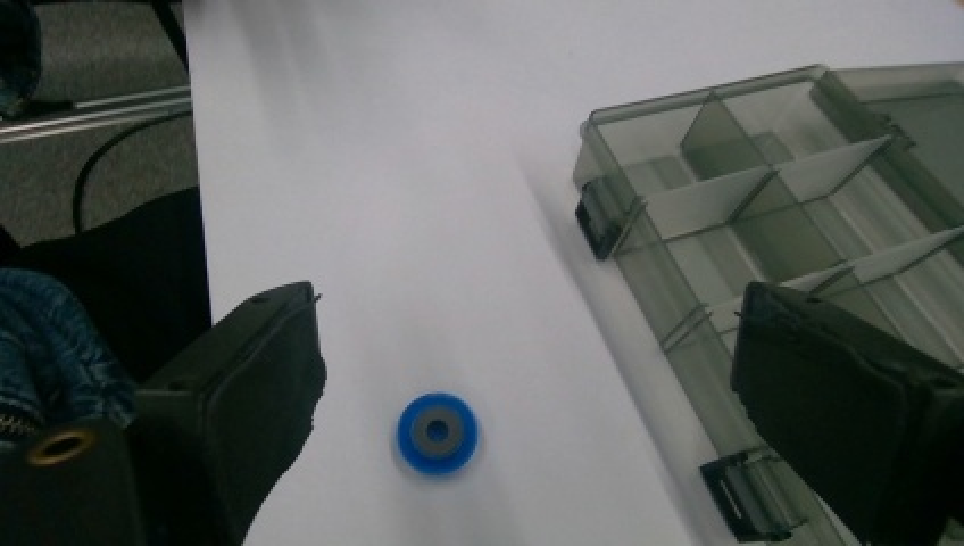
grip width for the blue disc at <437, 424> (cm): 2.8
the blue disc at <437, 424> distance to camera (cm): 18.2
